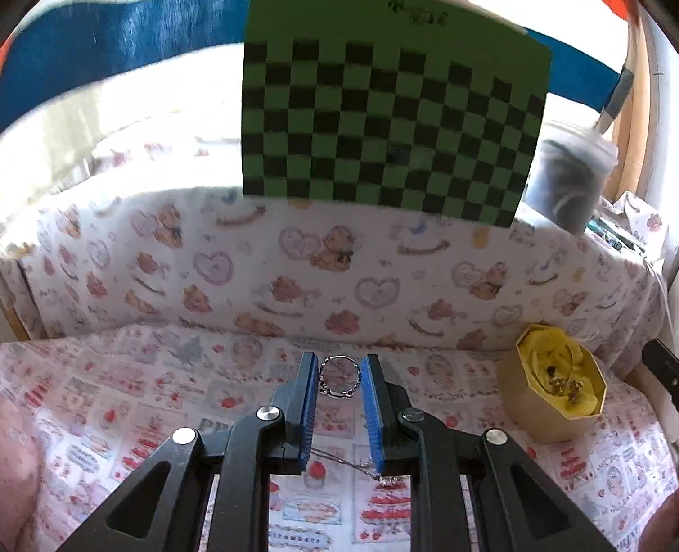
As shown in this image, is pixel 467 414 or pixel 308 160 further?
pixel 467 414

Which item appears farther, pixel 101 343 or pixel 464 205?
pixel 101 343

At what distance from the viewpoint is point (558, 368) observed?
21.4 cm

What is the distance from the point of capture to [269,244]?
192 mm

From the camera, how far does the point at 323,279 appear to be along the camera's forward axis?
0.209m

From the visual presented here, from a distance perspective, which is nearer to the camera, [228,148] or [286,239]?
[286,239]

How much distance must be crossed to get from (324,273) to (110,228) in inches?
7.70

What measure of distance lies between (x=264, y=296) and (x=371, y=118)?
0.154 meters

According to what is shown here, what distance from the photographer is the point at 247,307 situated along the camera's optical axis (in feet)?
0.735

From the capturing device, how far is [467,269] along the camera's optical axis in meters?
0.202

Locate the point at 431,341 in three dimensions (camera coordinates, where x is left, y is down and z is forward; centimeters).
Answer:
(-8.8, 6.2, 25.0)

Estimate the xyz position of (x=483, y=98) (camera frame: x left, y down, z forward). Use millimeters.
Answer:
(-77, -97, 112)

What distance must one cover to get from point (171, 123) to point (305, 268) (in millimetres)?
233

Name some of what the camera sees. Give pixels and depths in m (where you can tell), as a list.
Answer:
- octagonal box (553, 390): 0.193 m
- thin silver bracelet (339, 377)
- fine silver chain (361, 468)

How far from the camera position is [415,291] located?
0.216 metres

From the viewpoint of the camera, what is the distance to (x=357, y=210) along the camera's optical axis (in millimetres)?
178

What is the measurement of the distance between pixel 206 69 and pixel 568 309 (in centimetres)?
45.0

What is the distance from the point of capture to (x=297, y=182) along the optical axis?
0.481ft
